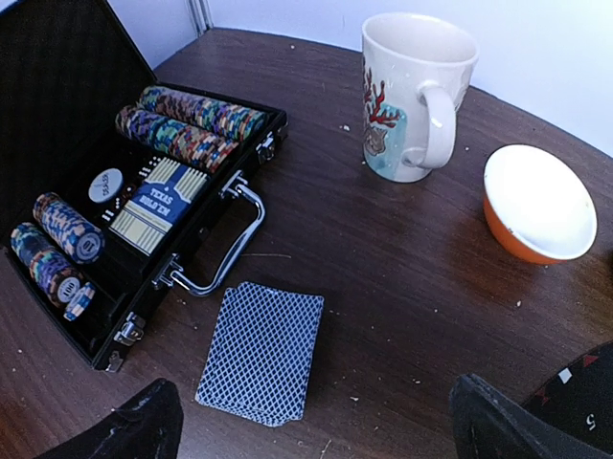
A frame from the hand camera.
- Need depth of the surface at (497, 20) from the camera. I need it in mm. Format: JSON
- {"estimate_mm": 307}
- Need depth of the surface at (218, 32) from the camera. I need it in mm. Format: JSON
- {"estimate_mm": 511}
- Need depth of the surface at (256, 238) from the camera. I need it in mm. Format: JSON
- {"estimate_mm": 282}
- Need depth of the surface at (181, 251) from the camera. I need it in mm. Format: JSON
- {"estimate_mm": 255}
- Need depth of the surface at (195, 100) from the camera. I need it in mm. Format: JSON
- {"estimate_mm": 322}
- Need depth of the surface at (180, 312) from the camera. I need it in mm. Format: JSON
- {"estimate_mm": 248}
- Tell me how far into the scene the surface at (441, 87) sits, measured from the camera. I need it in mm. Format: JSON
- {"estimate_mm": 192}
